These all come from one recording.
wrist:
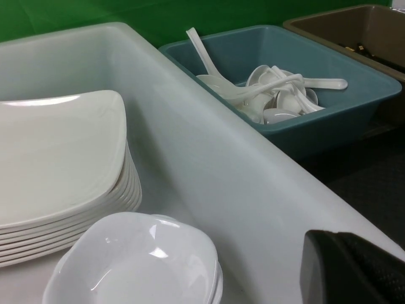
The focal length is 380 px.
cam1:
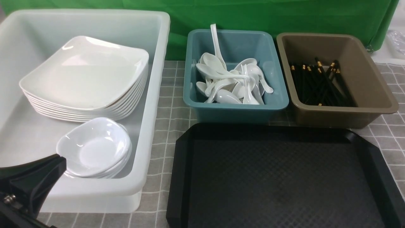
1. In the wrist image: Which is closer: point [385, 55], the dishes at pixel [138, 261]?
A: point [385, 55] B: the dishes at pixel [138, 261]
B
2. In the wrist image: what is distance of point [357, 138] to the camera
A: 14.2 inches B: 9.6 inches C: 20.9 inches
C
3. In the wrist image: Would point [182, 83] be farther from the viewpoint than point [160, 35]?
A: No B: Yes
A
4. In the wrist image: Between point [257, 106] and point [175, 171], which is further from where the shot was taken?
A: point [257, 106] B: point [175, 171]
A
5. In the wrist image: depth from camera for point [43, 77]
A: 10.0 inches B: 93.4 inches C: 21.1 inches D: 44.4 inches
C
